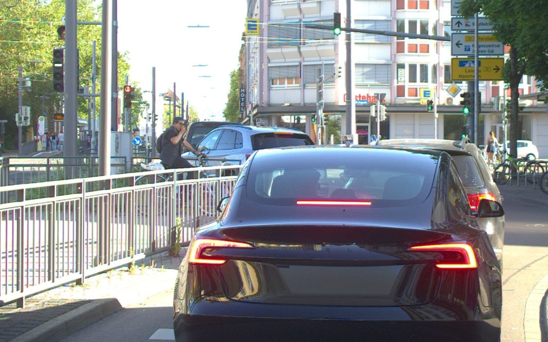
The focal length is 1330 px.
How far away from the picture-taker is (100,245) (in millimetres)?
12002

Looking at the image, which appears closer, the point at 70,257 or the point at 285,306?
the point at 285,306

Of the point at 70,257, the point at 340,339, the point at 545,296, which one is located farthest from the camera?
the point at 545,296

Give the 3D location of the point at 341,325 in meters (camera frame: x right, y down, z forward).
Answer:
(0.35, 0.79, 6.84)

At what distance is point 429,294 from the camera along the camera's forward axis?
686 centimetres

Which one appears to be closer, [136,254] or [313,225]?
[313,225]

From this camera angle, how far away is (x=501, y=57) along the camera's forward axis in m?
48.8

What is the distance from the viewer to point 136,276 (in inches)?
501

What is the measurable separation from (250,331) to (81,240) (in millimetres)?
4868

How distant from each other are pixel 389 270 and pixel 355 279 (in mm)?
182

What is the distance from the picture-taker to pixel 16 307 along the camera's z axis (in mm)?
10357

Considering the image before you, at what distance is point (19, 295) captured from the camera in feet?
35.9

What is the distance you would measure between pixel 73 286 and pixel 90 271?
203 mm

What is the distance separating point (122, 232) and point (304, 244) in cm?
599

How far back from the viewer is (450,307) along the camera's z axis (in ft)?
22.6

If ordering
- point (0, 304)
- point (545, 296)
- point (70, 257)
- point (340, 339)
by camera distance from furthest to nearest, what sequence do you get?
point (545, 296) > point (70, 257) > point (0, 304) > point (340, 339)

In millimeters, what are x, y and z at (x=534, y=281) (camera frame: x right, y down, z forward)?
(2688, 1138, 13788)

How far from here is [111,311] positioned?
425 inches

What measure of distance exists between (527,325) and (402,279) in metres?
3.97

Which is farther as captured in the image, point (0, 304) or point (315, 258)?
point (0, 304)

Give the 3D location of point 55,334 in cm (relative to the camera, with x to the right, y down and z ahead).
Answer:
(-153, 113, 938)

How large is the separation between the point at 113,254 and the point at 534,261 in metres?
5.79

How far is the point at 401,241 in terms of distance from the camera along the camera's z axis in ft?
22.6
